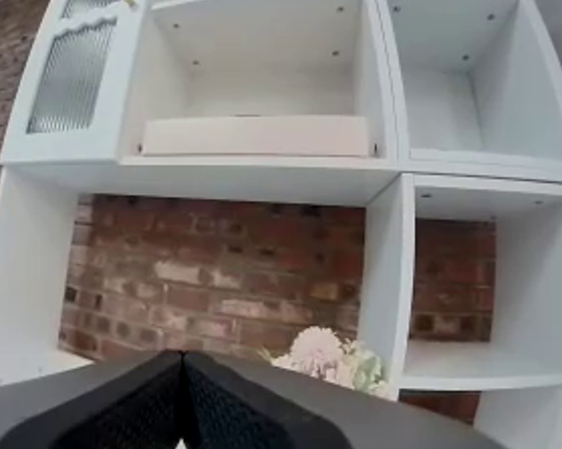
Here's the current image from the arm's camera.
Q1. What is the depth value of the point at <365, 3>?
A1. Roughly 43.7 centimetres.

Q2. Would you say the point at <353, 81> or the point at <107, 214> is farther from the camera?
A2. The more distant is the point at <107, 214>.

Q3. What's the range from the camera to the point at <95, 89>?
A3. Somewhere near 42.5 centimetres.

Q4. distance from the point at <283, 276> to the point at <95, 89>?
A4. Roughly 53.8 centimetres in a straight line.

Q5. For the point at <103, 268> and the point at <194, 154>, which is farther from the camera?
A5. The point at <103, 268>, I'd say.

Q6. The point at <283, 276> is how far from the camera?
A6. The camera is 68.5 centimetres from the point at <283, 276>.

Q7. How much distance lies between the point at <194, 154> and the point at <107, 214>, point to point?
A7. It comes to 47.3 centimetres.

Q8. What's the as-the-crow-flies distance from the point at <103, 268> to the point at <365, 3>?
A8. Around 81.9 centimetres.

